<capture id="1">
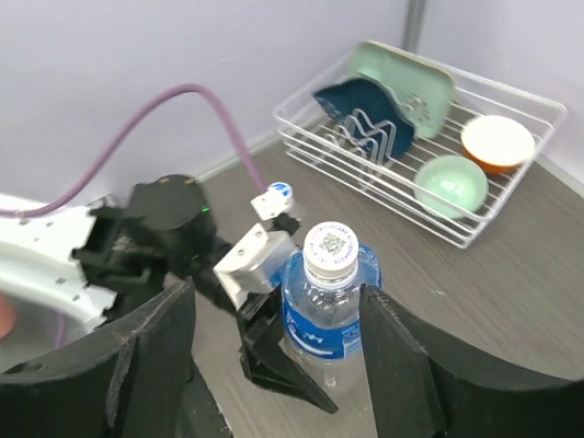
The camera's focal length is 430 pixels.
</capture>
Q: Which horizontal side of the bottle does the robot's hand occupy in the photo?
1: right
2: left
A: 2
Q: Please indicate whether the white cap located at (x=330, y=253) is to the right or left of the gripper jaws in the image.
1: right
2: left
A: 1
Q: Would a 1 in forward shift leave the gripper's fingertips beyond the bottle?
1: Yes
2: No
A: 2
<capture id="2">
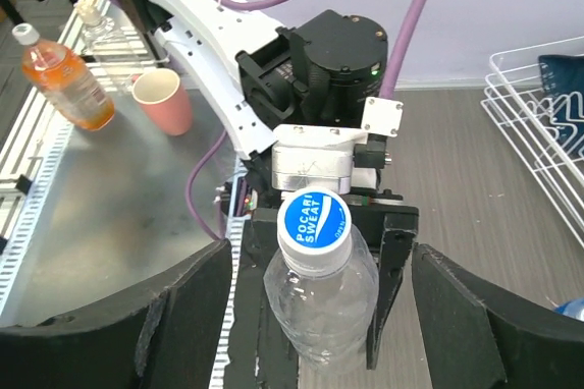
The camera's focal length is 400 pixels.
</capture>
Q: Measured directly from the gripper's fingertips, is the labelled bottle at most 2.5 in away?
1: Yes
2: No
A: 1
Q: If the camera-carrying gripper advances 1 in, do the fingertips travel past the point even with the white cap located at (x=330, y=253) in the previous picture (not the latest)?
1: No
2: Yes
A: 1
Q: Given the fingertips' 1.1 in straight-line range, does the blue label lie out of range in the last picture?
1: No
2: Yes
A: 1
